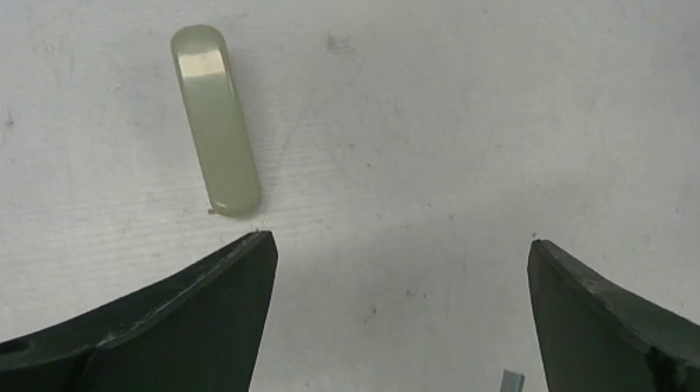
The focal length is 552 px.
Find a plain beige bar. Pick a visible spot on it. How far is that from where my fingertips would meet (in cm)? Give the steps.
Where the fingertips would meet: at (399, 248), depth ≈ 14.9 cm
Plain beige bar: at (215, 117), depth ≈ 29.2 cm
Ahead = object depth − fingertip depth = 29.2 − 14.9 = 14.3 cm
Right of the fingertips ≈ -10.3 cm
Down from the fingertips ≈ -5.4 cm
Total distance = √(ahead² + right² + down²) = √(14.3² + (-10.3)² + (-5.4)²) = 18.4 cm
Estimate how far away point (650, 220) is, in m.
0.398
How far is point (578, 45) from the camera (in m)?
0.399
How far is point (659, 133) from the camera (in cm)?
40.8
